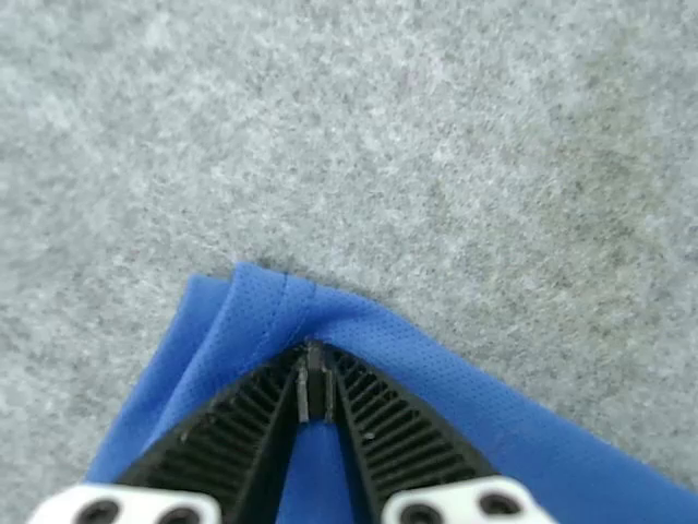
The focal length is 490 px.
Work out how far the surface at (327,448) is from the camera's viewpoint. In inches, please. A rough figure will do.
5
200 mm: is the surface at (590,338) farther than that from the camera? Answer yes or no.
No
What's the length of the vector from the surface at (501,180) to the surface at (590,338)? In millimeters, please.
46
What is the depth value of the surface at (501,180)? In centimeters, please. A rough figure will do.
12
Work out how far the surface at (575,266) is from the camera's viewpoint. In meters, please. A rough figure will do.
0.12
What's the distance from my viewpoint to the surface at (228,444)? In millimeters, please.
88
